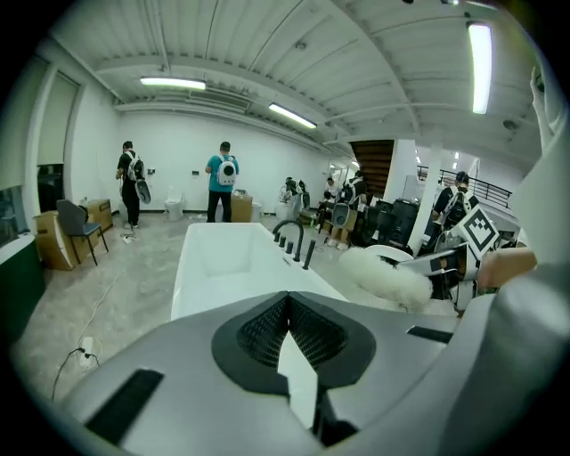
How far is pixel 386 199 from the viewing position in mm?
2655

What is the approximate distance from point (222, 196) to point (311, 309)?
261.7cm

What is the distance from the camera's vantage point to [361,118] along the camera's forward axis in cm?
223.2

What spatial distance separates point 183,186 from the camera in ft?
8.58

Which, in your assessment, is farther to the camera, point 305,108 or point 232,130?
point 232,130

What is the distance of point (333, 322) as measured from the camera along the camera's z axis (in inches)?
2.44

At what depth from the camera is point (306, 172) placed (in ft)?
14.08

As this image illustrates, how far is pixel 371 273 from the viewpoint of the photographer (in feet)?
0.66

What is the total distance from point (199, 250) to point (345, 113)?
323.1cm

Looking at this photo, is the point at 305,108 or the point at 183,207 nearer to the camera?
the point at 305,108

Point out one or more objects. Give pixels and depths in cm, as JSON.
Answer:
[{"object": "wiper", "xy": [386, 272], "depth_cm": 18.9}, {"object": "tub", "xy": [223, 259], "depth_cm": 120.7}]

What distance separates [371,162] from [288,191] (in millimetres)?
2736

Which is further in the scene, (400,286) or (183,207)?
(183,207)

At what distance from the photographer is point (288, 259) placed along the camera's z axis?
0.90 meters

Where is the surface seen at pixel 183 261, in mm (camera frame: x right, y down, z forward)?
(-559, 182, 626)

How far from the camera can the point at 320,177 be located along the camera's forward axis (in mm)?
4645

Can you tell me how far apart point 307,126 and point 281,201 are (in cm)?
230.6

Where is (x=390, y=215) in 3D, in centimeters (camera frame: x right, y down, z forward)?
(170.0, -20.0, 186.9)
